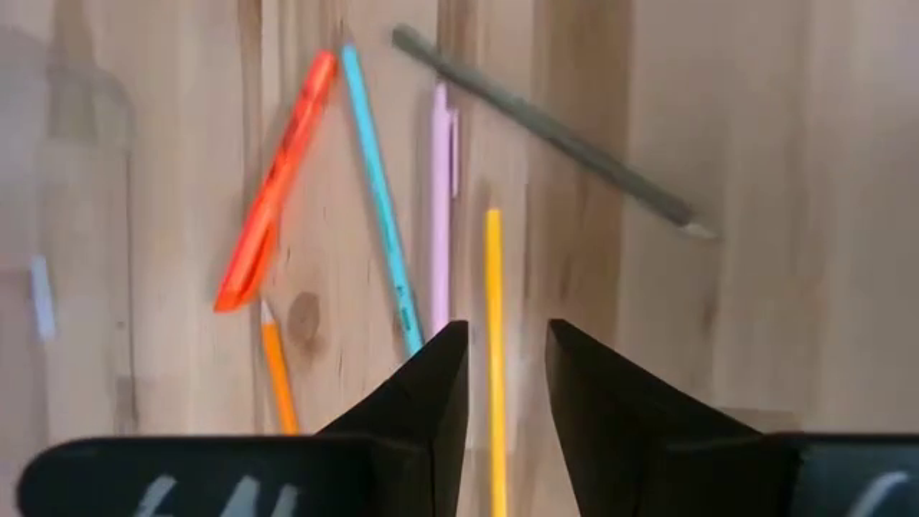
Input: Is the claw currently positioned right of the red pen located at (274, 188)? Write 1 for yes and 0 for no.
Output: 1
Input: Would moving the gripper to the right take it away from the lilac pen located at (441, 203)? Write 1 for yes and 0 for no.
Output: 1
